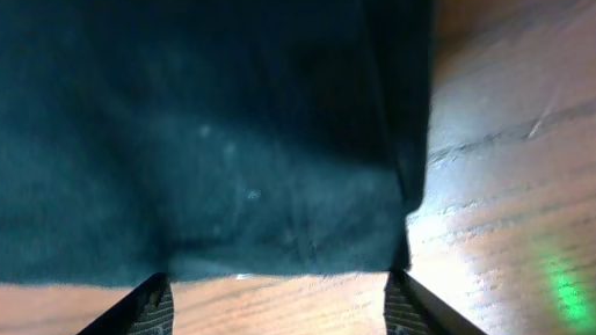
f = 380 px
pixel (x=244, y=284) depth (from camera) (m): 0.126
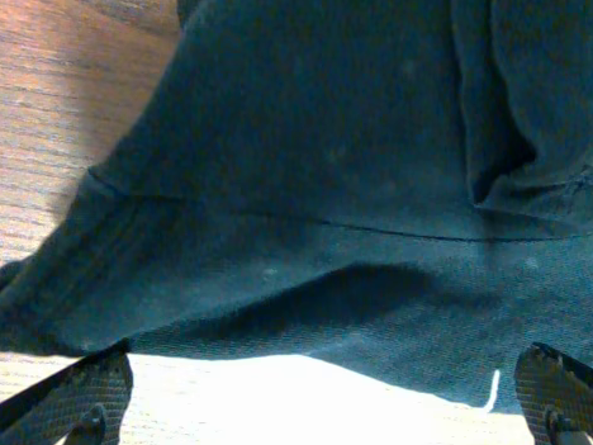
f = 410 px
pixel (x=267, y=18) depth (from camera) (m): 0.093
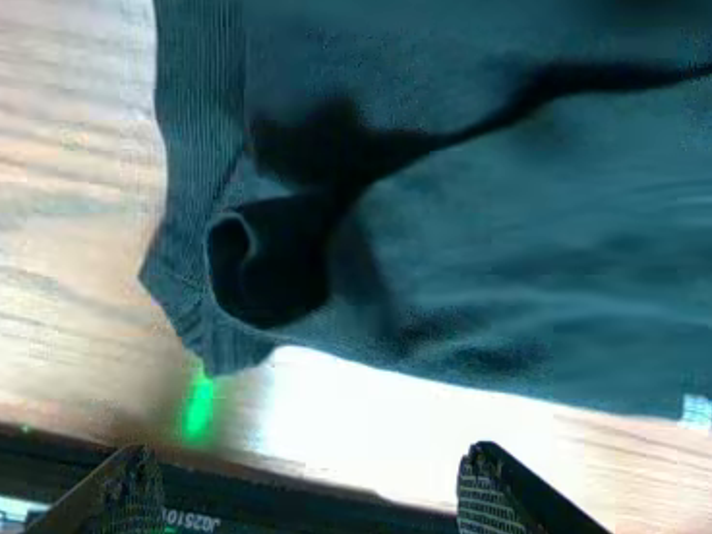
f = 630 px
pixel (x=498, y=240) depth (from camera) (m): 0.127
